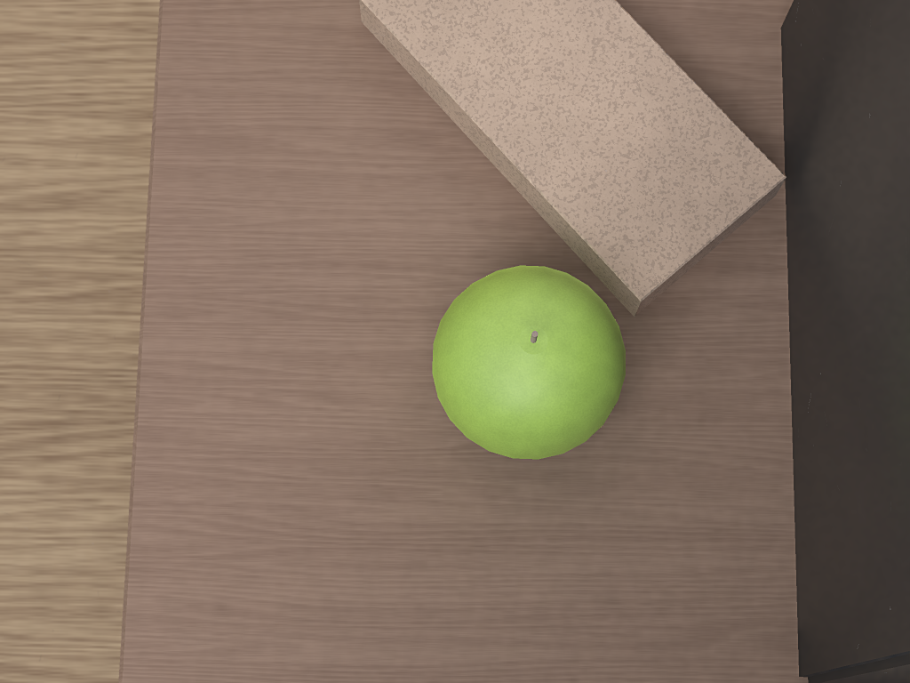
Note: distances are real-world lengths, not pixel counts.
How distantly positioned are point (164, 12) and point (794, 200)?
12.31 inches

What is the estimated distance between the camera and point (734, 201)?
0.74m

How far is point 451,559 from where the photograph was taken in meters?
0.73

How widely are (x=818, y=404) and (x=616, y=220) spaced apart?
12.3 centimetres

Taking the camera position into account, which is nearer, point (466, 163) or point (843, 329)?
point (843, 329)

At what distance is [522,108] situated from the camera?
75.5cm

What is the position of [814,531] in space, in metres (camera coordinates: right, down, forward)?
(0.152, 0.080, 0.697)

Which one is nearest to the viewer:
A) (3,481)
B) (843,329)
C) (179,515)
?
(843,329)

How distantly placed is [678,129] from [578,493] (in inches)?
6.77

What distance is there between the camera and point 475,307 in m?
0.69

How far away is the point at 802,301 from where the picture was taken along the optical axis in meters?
0.73

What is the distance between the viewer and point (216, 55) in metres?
0.79

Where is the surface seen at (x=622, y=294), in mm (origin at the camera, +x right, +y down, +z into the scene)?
(76, -21, 749)

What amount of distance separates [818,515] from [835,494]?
31 mm

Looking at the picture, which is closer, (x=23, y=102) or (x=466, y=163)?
(x=466, y=163)

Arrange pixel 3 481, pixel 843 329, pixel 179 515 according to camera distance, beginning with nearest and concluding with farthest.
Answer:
pixel 843 329, pixel 179 515, pixel 3 481

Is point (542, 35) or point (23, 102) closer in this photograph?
point (542, 35)

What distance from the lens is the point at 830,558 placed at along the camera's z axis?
2.187 feet

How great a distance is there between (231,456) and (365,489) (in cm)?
6.2

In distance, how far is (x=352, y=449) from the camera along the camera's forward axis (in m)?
0.74

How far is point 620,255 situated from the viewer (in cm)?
73.8

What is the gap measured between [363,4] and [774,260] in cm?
22.6

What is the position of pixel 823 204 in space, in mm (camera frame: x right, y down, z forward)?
(155, -58, 695)
